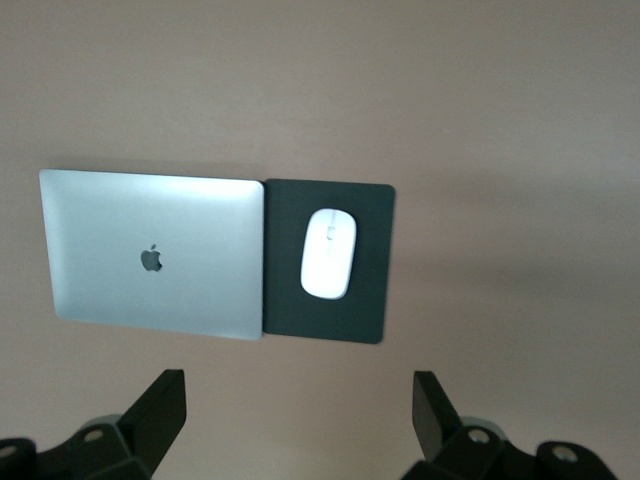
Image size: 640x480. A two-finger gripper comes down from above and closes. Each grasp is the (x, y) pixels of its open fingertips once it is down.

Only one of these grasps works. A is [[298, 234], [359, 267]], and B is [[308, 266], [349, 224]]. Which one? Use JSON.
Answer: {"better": "A", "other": "too_narrow"}

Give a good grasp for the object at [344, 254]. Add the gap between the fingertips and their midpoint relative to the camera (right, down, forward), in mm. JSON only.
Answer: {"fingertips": [[296, 248], [360, 257]], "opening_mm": 81, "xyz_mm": [7, 11, 488]}

